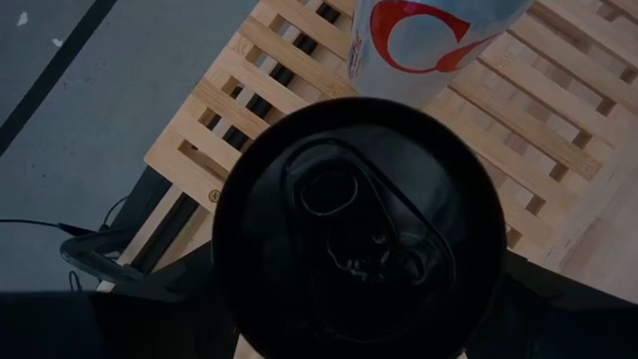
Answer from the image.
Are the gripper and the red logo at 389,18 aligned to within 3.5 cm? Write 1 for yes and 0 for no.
0

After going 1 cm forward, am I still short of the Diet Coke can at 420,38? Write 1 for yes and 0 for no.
1

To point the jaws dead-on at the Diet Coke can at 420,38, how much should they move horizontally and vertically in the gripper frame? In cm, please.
To line the gripper up with the Diet Coke can at 420,38 in its own frame, it should move 2.6 cm to the right and 6.5 cm up.

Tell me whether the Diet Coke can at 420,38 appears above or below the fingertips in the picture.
The Diet Coke can at 420,38 appears above the fingertips in the picture.

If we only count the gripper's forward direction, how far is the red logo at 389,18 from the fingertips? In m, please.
I'd say 0.033 m.

